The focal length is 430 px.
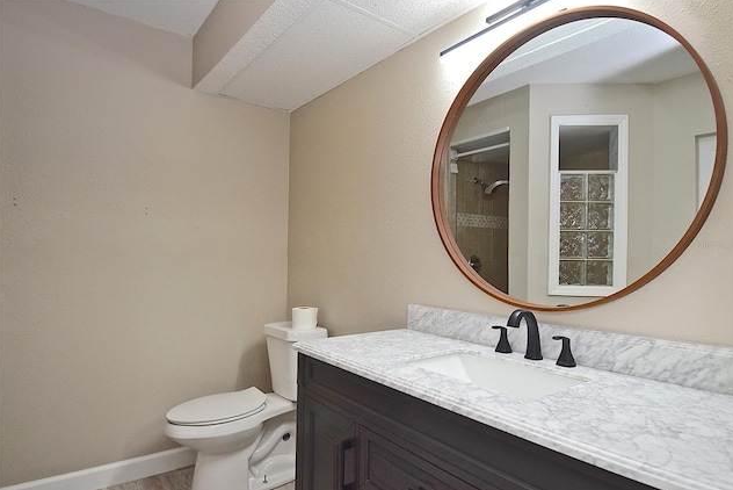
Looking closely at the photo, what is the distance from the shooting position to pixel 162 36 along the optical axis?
242 centimetres

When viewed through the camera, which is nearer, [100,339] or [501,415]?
[501,415]

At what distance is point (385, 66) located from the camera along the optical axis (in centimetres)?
204

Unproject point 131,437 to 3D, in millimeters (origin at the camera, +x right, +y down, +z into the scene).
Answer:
(-1243, 1016, 2287)

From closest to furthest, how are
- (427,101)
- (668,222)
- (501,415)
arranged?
(501,415) → (668,222) → (427,101)

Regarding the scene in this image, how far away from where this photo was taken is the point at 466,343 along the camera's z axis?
4.98 feet

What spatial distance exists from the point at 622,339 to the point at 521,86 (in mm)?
877

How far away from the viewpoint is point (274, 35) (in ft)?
6.06

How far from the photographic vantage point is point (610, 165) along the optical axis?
49.0 inches

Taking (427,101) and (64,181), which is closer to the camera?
(427,101)

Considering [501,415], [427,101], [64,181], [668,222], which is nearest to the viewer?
[501,415]

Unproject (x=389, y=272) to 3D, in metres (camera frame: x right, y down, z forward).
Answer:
(0.10, 0.13, 1.99)

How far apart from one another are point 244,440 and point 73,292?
112cm

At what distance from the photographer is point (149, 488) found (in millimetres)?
2188

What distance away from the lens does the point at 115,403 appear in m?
2.25

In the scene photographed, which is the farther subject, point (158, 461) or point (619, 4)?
point (158, 461)

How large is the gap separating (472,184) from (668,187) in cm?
66

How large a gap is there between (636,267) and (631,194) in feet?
0.67

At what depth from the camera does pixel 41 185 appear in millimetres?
2070

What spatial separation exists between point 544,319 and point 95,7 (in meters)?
2.58

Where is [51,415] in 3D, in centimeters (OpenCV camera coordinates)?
(-152, 82, 208)

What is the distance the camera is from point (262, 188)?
274 cm

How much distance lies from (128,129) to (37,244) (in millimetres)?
721
